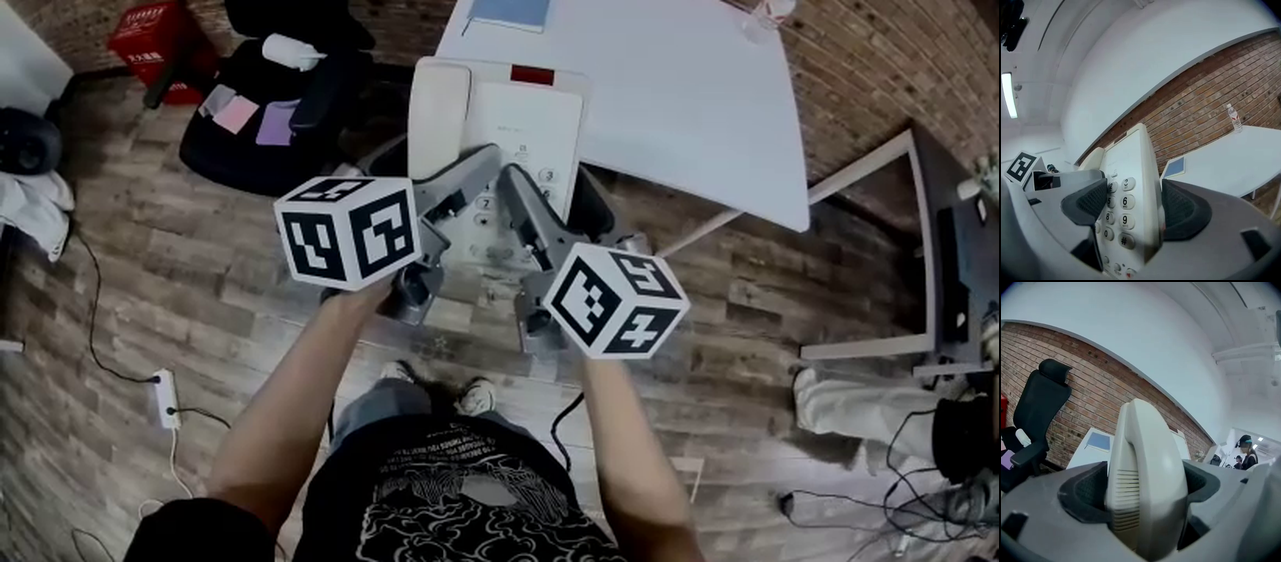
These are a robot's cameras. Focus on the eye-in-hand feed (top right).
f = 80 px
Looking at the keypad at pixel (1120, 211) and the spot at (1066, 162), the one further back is the spot at (1066, 162).
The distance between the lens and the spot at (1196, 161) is 527 millimeters.
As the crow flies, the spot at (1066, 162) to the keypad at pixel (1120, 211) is 3148 millimeters.
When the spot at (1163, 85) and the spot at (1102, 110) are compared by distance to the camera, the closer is the spot at (1163, 85).
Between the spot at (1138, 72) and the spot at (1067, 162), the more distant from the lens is the spot at (1067, 162).
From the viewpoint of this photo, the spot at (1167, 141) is 854 millimeters away.
